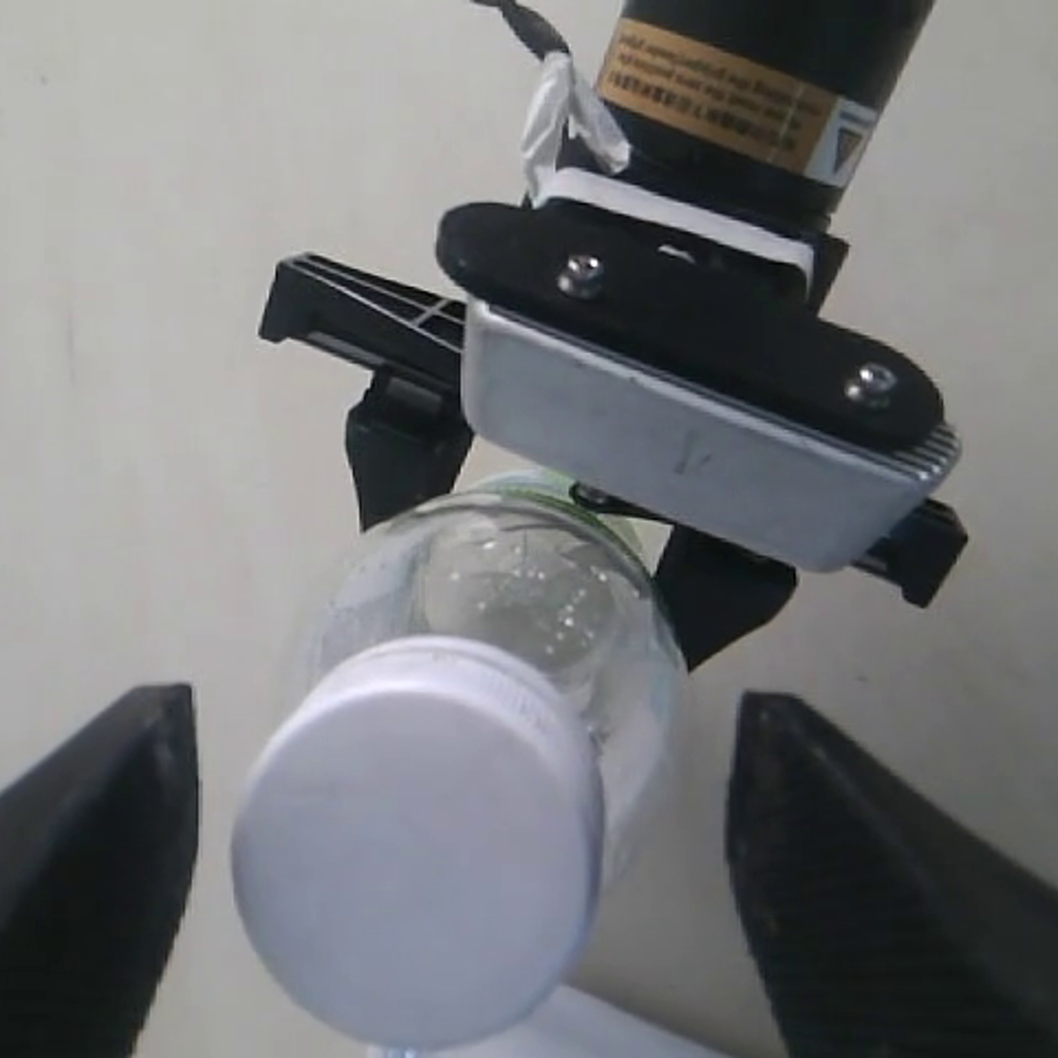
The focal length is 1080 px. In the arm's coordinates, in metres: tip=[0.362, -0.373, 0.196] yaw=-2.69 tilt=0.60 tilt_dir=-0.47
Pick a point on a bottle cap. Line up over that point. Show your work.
Bottle cap: at (419, 834)
Going straight down, the gripper lands at: (477, 769)
Error right in the picture: about -0.003 m
Error up in the picture: about -0.005 m
Picture right, in the arm's axes = (cos(yaw), sin(yaw)) = (cos(-2.69), sin(-2.69)) = (-0.900, -0.436)
Picture up, in the arm's axes = (-sin(yaw), cos(yaw)) = (0.436, -0.900)
Move = error right * picture right + error up * picture up = -0.003 * (-0.900, -0.436) + (-0.005) * (0.436, -0.900) = (0.001, 0.006) m
Goal = tip + move = (0.362, -0.373) + (0.001, 0.006) = (0.363, -0.367) m
Length of the move = sqrt(0.001^2 + 0.006^2) = 0.006 m
Lined up to begin with (within 0.02 m)? 0.006 < 0.02, so yes
